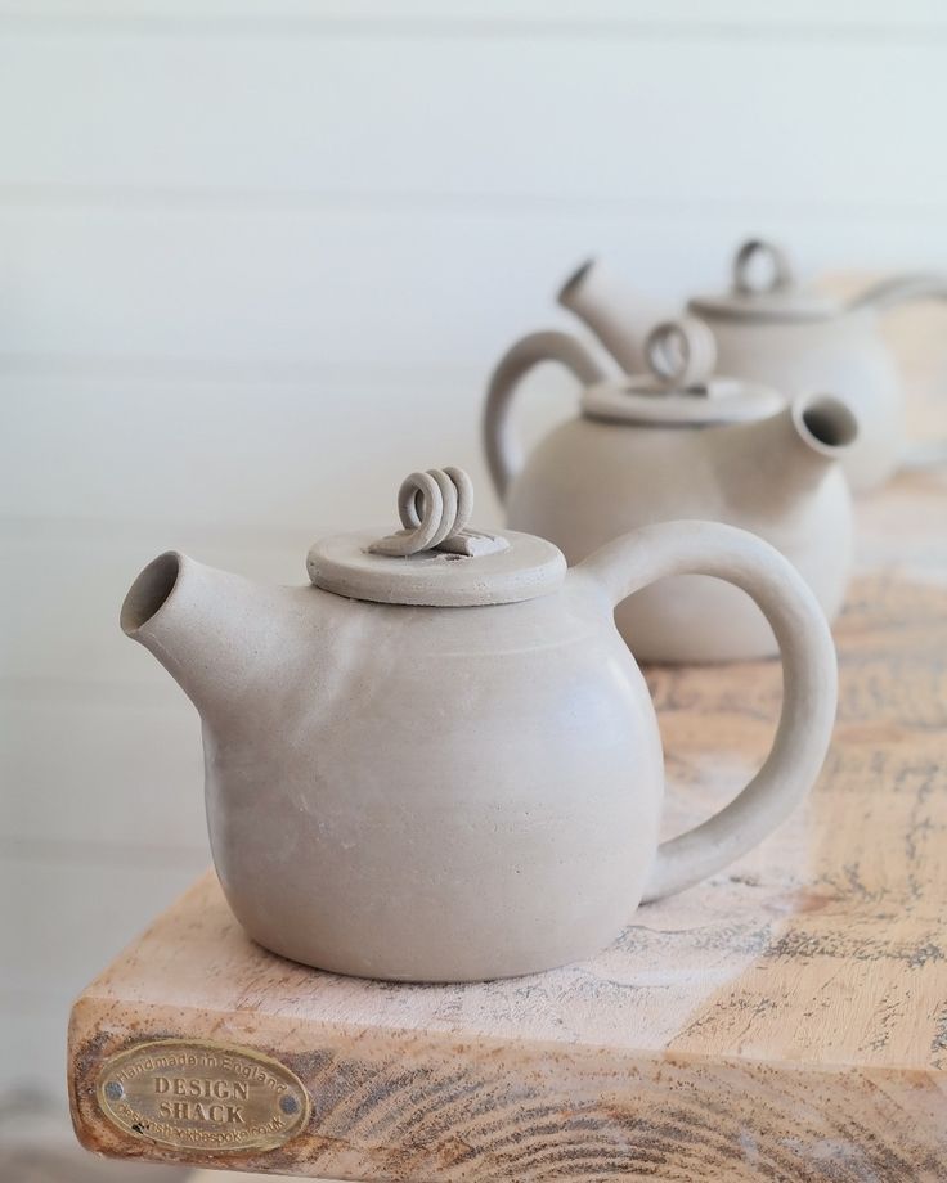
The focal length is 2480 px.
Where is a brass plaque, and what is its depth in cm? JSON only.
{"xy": [202, 1096], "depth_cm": 71.0}
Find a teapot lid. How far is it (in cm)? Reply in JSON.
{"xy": [438, 553], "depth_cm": 74.0}
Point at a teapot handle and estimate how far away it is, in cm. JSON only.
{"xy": [797, 679], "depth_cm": 78.3}
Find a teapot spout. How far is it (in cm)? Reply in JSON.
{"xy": [198, 626], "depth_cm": 71.2}
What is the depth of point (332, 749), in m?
0.706
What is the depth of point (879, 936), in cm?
77.6
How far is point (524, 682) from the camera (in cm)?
71.5
